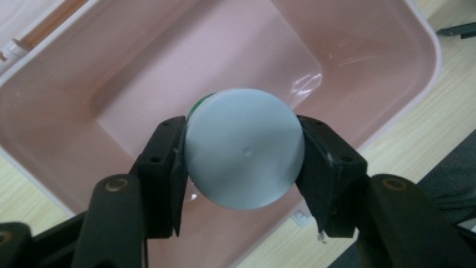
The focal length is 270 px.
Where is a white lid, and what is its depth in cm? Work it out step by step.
Pixel: (244, 142)
Opposite edges: (244, 89), (244, 208)
Apparent span = 208 - 89 = 119 px
Real span ~ 3.9 cm
Distance from the camera = focal length * real span / apparent span = 270 * 3.9 / 119 = 8.8 cm
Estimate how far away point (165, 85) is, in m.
0.26
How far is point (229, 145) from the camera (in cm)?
8.9
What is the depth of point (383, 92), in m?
0.19
